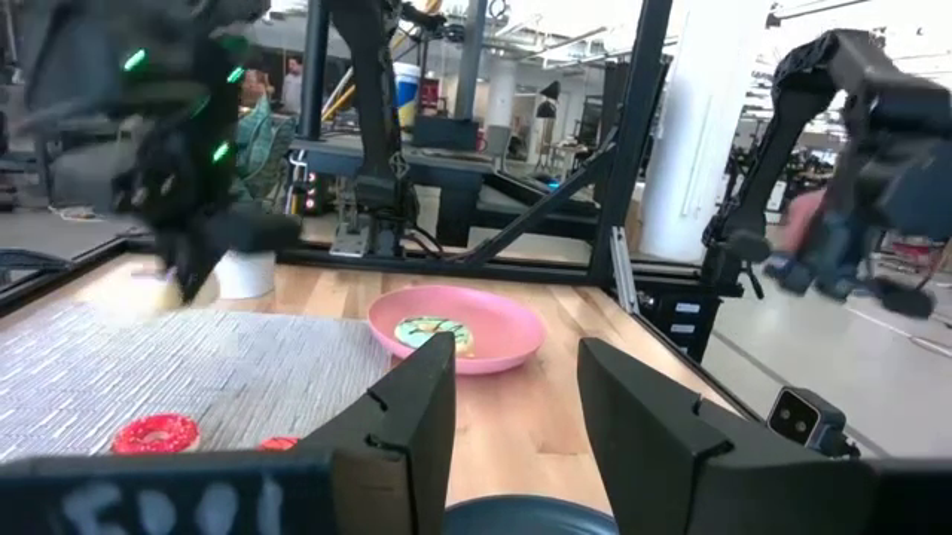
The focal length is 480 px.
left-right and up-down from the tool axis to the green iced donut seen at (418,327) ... left 8 centimeters, down 18 centimeters
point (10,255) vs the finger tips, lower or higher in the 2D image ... higher
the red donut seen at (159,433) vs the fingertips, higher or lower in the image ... lower
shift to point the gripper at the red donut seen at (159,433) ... left 23 centimeters, down 16 centimeters
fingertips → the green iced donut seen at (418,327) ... 43 centimeters
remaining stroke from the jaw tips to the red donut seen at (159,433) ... 17 centimeters
